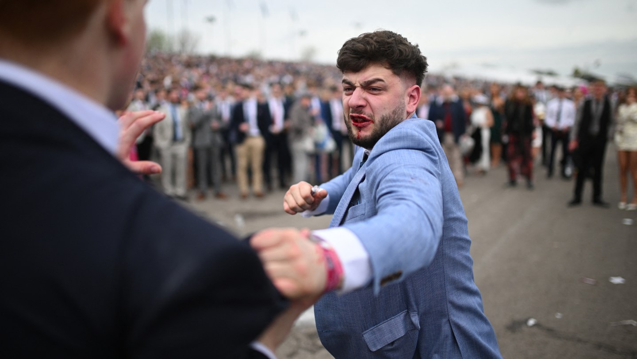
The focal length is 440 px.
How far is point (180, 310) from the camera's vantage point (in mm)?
640

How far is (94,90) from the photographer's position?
0.78 m

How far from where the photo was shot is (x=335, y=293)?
168 centimetres

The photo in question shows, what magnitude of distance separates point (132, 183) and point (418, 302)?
1196 mm

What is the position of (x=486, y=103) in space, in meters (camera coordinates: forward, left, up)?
(12.84, -4.89, 2.20)

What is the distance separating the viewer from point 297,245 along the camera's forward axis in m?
0.84

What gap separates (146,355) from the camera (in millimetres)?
646

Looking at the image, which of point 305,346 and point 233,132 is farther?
point 233,132

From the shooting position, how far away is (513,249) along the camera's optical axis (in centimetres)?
620

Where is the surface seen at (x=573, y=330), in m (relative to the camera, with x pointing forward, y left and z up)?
(4.03, -2.32, -1.37)

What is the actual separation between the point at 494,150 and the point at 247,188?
7504 millimetres

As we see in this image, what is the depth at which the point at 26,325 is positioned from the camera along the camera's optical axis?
63 cm

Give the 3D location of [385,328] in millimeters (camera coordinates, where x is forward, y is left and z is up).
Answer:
(1597, -241, -538)

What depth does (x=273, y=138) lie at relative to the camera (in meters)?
10.4

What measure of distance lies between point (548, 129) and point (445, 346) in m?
12.6

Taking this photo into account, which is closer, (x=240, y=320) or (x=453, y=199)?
(x=240, y=320)

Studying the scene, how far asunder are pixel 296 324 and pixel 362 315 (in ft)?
8.61

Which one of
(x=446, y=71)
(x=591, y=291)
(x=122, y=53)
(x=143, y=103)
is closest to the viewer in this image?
(x=122, y=53)

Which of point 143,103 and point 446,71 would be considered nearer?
point 143,103

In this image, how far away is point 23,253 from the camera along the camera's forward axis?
63 centimetres

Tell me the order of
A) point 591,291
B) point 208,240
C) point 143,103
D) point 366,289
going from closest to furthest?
1. point 208,240
2. point 366,289
3. point 591,291
4. point 143,103

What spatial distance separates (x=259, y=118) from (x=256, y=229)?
3496mm

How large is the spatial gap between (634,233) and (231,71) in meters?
24.9
